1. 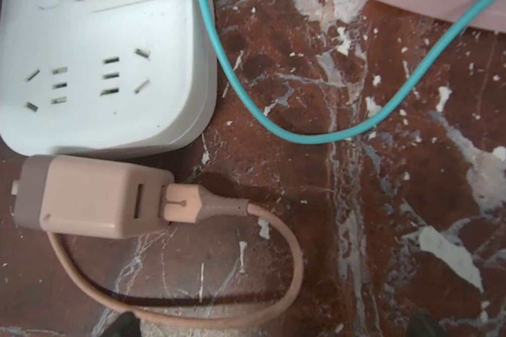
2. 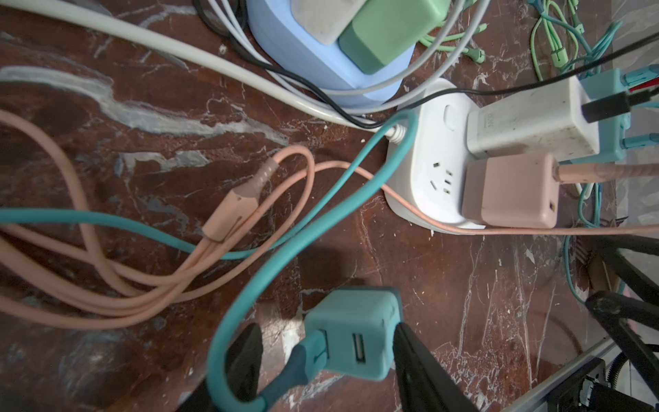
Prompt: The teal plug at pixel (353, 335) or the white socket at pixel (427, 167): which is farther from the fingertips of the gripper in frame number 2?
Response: white socket

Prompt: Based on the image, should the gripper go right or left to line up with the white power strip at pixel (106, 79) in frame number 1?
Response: left

